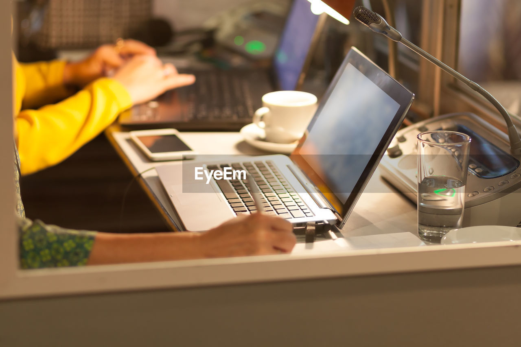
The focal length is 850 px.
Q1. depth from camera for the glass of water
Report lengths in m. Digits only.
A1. 1.08

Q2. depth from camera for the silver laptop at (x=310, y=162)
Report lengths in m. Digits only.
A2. 1.23

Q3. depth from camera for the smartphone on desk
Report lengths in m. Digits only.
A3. 1.40

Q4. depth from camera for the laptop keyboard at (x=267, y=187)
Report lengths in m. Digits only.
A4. 1.19

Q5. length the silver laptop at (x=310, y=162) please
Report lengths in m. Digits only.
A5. 0.36

